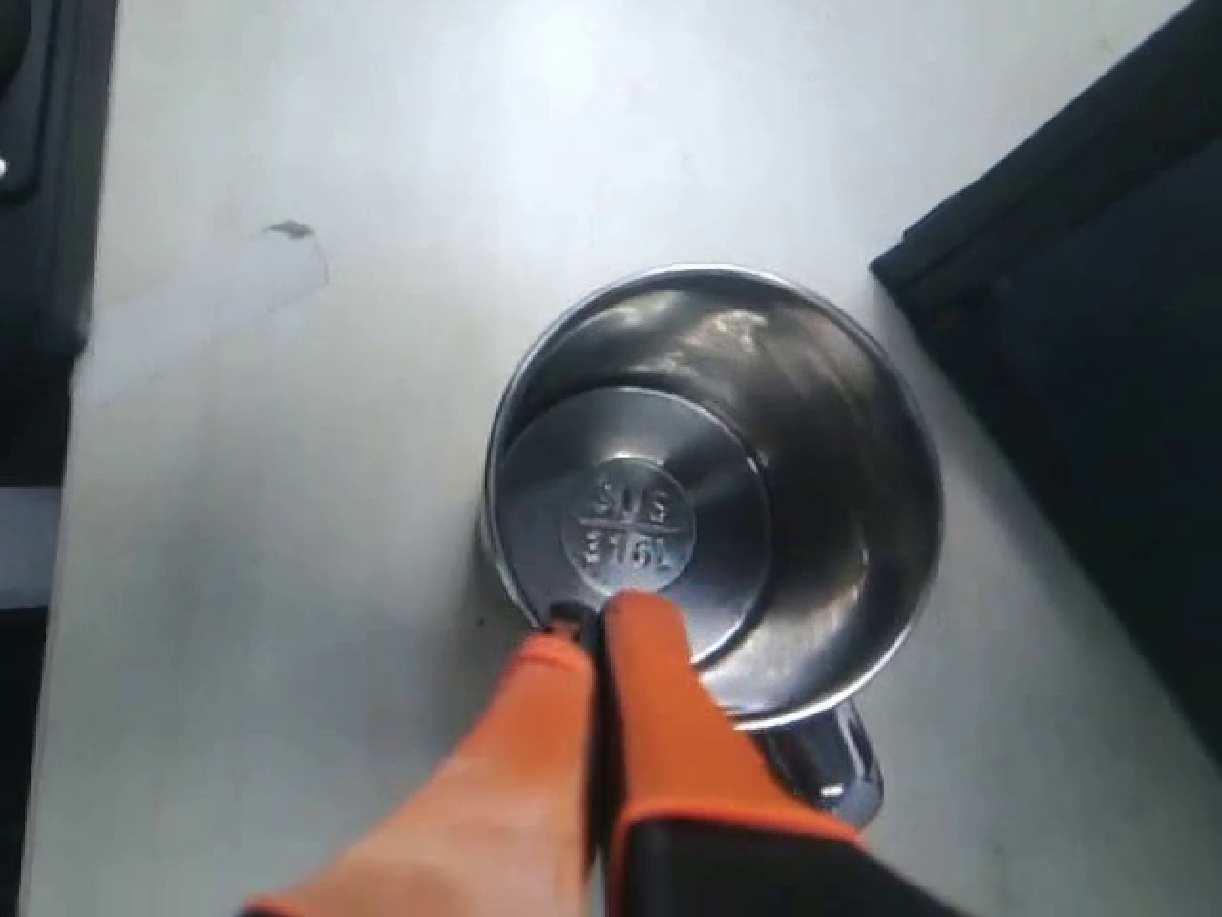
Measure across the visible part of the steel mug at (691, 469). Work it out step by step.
Real span ≈ 8.2 cm
Edges: (521, 363), (920, 612)
Span in pixels = √((920 - 521)² + (612 - 363)²) = 470 px
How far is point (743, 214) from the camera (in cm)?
26.8
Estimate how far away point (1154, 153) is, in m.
0.174
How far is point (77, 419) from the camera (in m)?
0.224
